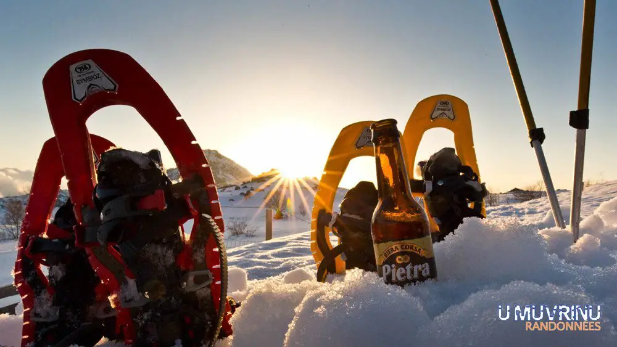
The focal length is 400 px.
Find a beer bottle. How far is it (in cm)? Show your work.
Pixel: (398, 215)
Opposite edges: (382, 120), (409, 281)
Size in pixels = sqrt((409 - 382)^2 + (281 - 120)^2) = 163 px
Actual size ≈ 19.4 cm
Depth = focal length * actual size / size in pixels = 400 * 19.4 / 163 = 47.6 cm
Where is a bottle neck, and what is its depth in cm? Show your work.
Pixel: (392, 175)
Opposite edges: (386, 142), (397, 209)
Size in pixels = sqrt((397 - 386)^2 + (209 - 142)^2) = 68 px
Actual size ≈ 8.8 cm
Depth = focal length * actual size / size in pixels = 400 * 8.8 / 68 = 51.8 cm
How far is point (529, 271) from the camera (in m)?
0.43
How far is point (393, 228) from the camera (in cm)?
47.5
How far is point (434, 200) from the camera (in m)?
0.63
